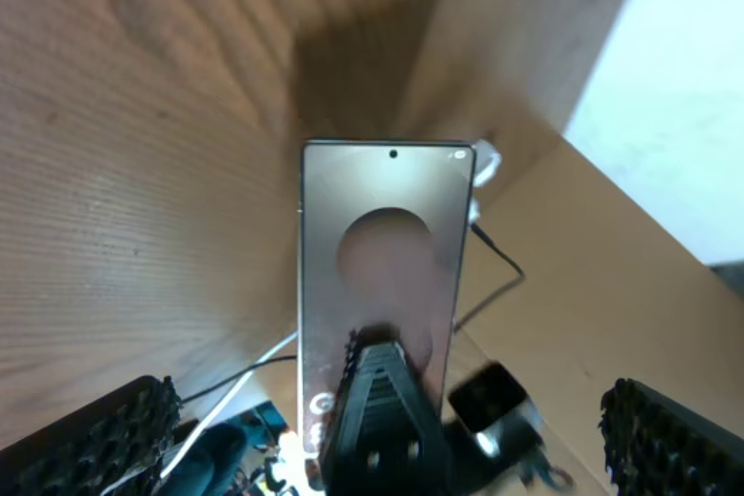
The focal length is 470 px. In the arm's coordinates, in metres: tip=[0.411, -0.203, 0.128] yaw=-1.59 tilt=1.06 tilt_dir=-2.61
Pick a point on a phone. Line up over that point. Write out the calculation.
Phone: at (384, 189)
Going straight down, the gripper lands at: (44, 0)
Gap right in the picture ~ 0.052 m
Gap up in the picture ~ -0.079 m
Picture right, in the arm's axes = (cos(yaw), sin(yaw)) = (cos(-1.59), sin(-1.59)) = (-0.019, -1.000)
Picture up, in the arm's axes = (-sin(yaw), cos(yaw)) = (1.000, -0.019)
Move = gap right * picture right + gap up * picture up = 0.052 * (-0.019, -1.000) + (-0.079) * (1.000, -0.019) = (-0.080, -0.050) m
New position = tip + move = (0.411, -0.203) + (-0.080, -0.050) = (0.331, -0.253) m
Length of the move = sqrt((-0.080)**2 + (-0.050)**2) = 0.094 m
Lined up before moving (within 0.02 m)? 0.094 >= 0.02, so no
